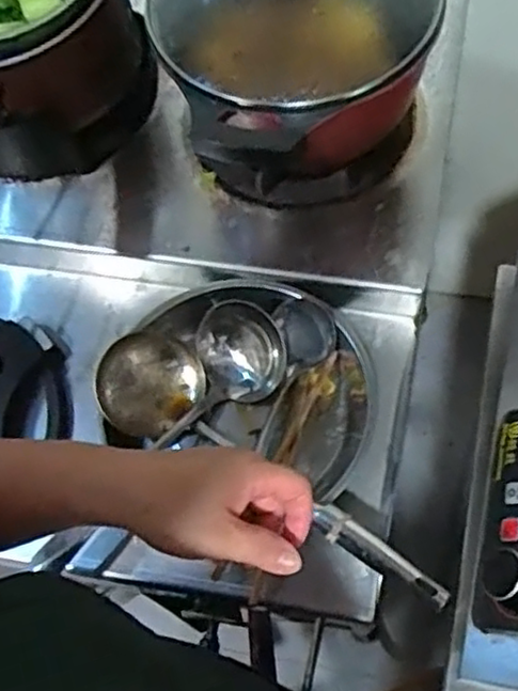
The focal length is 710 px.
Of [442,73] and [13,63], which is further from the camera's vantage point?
[442,73]

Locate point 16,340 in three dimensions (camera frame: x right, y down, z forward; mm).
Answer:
(-228, -2, 715)

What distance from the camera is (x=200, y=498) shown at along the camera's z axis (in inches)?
15.36

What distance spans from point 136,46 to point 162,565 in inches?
19.35

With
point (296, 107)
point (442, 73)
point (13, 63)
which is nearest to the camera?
point (296, 107)

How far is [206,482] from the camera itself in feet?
1.29

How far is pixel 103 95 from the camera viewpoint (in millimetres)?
702

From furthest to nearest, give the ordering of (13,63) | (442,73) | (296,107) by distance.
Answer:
(442,73) > (13,63) > (296,107)

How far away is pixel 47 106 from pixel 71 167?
87 mm

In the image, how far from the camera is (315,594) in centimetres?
58.9

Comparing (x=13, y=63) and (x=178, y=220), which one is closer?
(x=13, y=63)

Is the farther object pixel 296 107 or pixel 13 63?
pixel 13 63

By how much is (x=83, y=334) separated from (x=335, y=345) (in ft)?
0.82

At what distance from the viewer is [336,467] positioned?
0.61 m

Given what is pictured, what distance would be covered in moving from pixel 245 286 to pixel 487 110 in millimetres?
573

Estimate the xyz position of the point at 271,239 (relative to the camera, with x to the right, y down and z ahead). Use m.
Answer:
(0.015, -0.101, 0.707)

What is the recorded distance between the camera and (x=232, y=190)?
0.72m

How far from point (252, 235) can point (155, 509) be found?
1.253ft

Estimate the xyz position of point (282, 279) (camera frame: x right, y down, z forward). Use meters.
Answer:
(0.025, -0.061, 0.683)

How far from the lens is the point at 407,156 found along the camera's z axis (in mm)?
708

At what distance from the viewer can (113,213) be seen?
0.74 m

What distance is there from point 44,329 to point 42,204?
0.402 feet

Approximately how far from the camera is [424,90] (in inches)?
27.97
